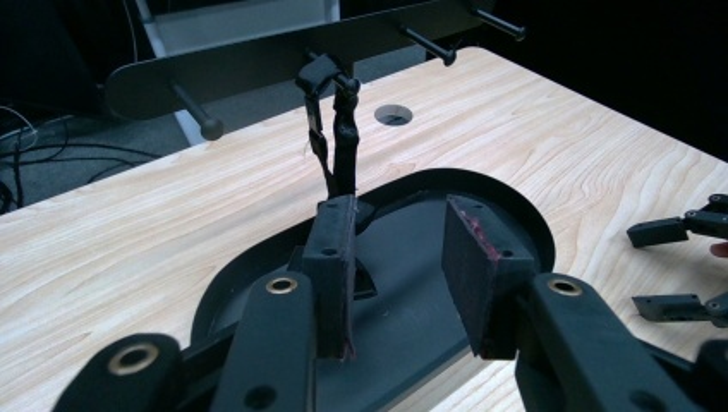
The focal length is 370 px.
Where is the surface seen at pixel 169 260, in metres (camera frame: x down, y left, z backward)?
(0.047, 0.171, -0.324)

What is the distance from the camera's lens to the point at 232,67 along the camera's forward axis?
0.170 m

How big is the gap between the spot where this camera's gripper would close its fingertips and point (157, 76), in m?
0.120

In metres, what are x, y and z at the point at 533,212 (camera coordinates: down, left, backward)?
(0.005, -0.151, -0.333)

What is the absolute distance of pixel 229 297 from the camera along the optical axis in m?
0.297

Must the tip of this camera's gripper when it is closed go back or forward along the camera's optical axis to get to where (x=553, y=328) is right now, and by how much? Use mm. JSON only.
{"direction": "back", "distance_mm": 54}

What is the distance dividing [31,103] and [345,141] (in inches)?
69.78

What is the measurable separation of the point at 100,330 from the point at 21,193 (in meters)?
1.405

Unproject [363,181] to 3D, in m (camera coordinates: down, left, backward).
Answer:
(-0.027, 0.001, -0.397)

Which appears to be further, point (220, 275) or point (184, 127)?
point (184, 127)

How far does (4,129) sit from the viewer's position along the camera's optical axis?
1.463 meters

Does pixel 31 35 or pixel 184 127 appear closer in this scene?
pixel 31 35

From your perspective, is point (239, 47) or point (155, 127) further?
point (155, 127)

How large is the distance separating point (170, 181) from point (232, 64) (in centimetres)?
26.8

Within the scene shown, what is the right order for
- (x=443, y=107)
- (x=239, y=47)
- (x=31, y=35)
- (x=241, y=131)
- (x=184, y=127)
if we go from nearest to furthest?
(x=239, y=47), (x=241, y=131), (x=443, y=107), (x=31, y=35), (x=184, y=127)

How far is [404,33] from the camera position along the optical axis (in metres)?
0.218

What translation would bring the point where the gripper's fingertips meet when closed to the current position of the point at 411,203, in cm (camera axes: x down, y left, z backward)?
(-1.1, -3.7, -25.7)

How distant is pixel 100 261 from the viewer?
0.322 meters

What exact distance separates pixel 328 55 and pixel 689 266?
14.23 inches

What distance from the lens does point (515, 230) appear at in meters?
0.349

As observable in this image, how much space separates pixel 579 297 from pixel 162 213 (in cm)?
37.7

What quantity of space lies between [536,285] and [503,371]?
228 millimetres

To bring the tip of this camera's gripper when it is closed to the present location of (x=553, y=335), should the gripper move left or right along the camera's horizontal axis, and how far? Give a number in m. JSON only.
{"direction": "right", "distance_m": 0.021}

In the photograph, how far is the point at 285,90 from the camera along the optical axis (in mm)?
1761

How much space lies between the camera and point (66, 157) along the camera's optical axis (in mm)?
1406

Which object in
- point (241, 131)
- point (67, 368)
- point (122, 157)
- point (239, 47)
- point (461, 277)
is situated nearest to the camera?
point (461, 277)

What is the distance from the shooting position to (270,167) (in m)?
0.409
